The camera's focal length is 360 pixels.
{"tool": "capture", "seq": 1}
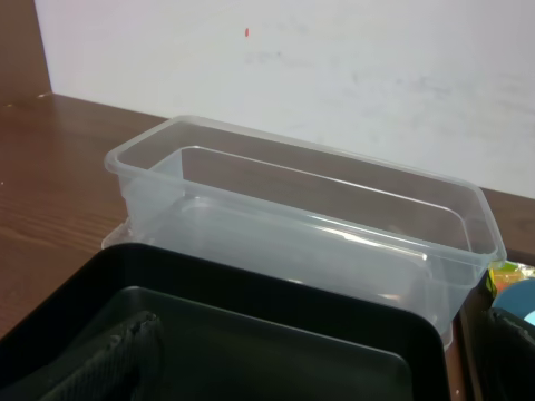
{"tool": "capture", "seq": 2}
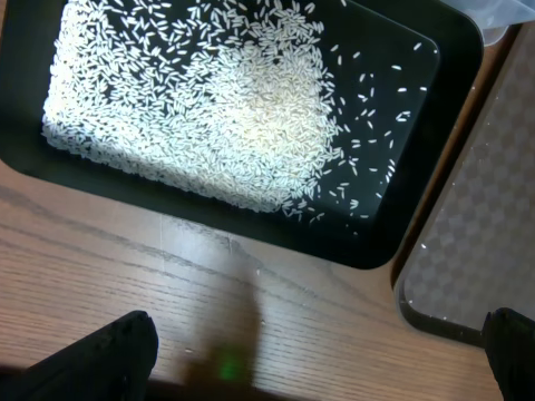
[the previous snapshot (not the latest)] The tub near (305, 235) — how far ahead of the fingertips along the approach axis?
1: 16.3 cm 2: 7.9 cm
1
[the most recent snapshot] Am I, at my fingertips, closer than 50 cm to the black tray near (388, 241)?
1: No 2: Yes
2
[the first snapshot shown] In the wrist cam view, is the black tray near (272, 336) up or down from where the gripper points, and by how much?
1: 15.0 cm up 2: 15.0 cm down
2
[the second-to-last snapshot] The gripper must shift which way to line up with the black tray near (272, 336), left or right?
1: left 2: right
1
